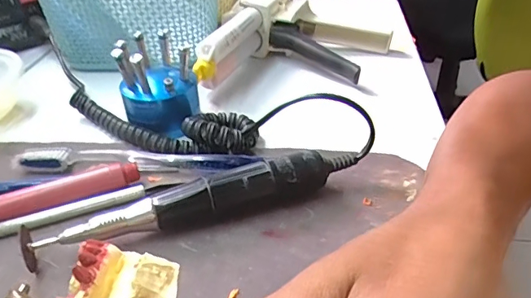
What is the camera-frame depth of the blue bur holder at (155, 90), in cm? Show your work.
Edge pixels: (166, 30), (166, 135)
Physical span parallel to the image plane ≈ 8.2 cm
Apparent span = 135 − 30 = 105 px
Focal length ≈ 470 px
Depth = focal length × physical span ÷ apparent span = 470 × 8.2 ÷ 105 = 36.7 cm
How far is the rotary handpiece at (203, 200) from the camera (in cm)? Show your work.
Edge pixels: (21, 251), (354, 157)
Physical span parallel to the image plane ≈ 20.3 cm
Apparent span = √((354 − 21)² + (251 − 157)²) = 346 px
Depth = focal length × physical span ÷ apparent span = 470 × 20.3 ÷ 346 = 27.6 cm
